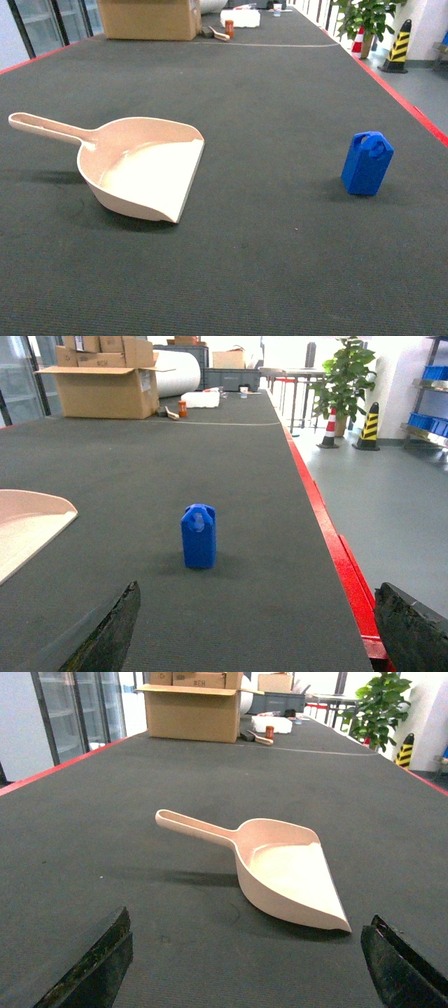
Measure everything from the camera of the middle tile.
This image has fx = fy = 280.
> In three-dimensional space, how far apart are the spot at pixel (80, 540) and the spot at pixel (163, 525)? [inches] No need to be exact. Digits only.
6
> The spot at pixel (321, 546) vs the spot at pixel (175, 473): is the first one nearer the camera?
Yes
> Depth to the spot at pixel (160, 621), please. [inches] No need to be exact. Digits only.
13
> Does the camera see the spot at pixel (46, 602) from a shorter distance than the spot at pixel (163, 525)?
Yes
